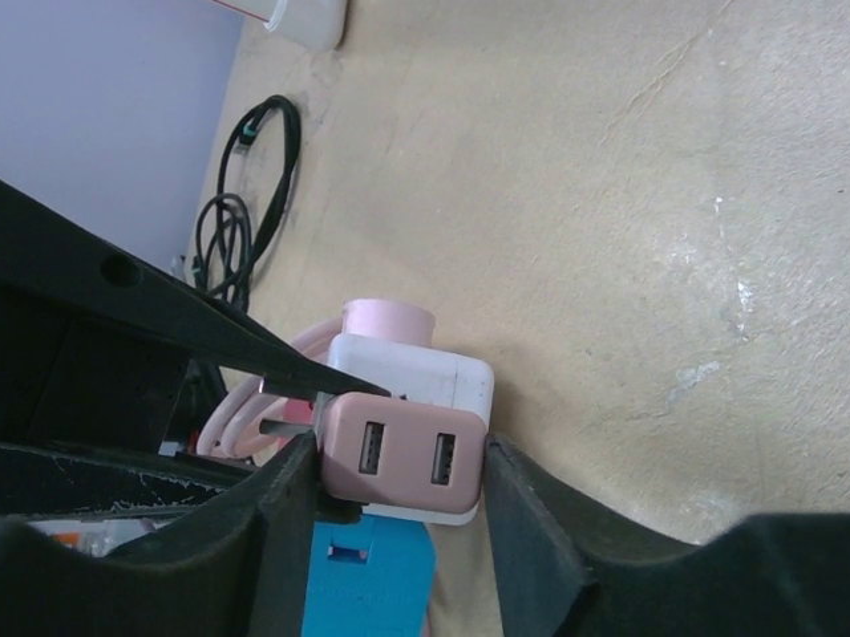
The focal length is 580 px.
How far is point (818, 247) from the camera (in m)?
0.139
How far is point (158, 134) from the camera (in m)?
0.690
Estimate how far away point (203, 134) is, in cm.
71.1
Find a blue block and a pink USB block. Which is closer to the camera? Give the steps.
Blue block: at (373, 554), depth ≈ 19.8 cm
Pink USB block: at (401, 447), depth ≈ 13.5 cm
Depths: 13.5 < 19.8
Closer to the camera: pink USB block
